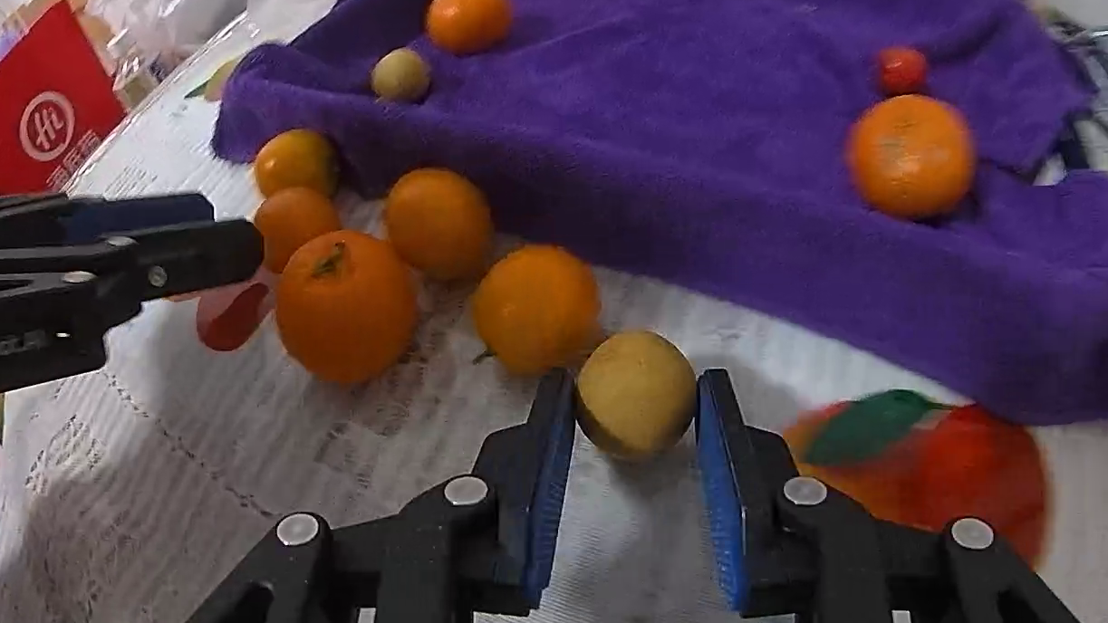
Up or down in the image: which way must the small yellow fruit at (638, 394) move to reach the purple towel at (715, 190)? up
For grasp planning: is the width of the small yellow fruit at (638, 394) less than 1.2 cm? nope
